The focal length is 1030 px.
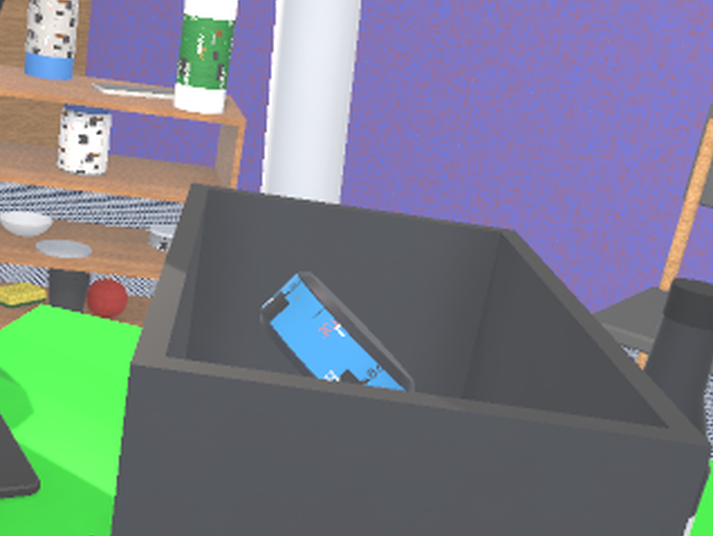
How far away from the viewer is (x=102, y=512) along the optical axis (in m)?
0.654

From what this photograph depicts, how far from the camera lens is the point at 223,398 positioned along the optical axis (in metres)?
0.344

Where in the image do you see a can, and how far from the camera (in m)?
(328, 337), 0.490 m

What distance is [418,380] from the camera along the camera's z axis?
661 mm

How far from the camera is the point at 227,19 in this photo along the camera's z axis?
1741 millimetres

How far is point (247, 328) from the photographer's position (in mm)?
642
